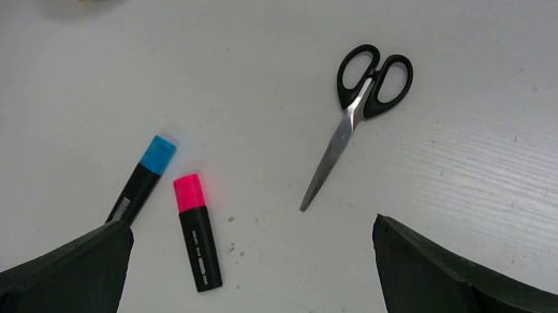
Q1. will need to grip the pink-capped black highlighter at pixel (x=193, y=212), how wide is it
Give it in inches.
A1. The span of the pink-capped black highlighter at pixel (x=193, y=212) from edge to edge is 1.0 inches.

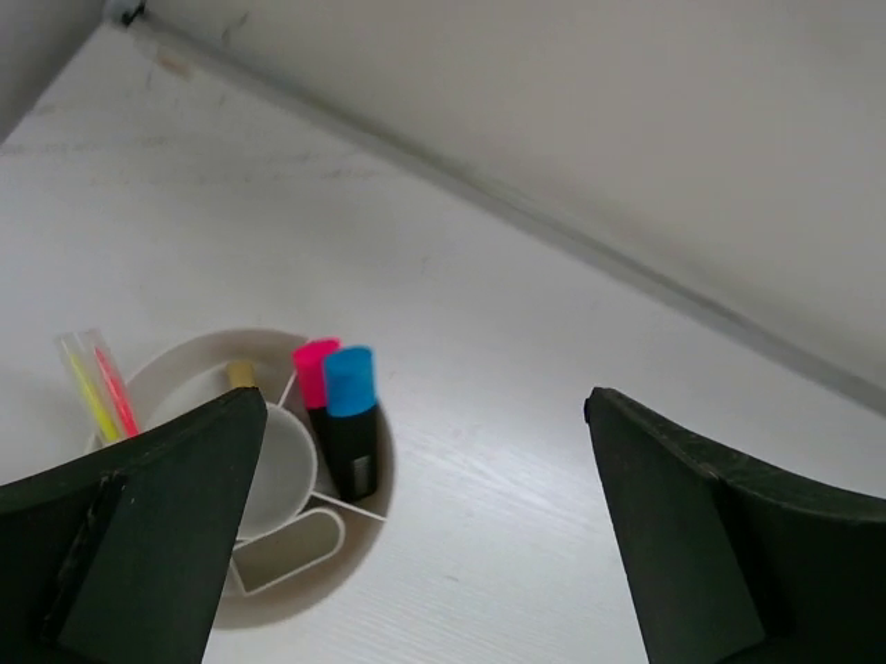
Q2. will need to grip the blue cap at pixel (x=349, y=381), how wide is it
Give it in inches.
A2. The span of the blue cap at pixel (x=349, y=381) from edge to edge is 0.9 inches.

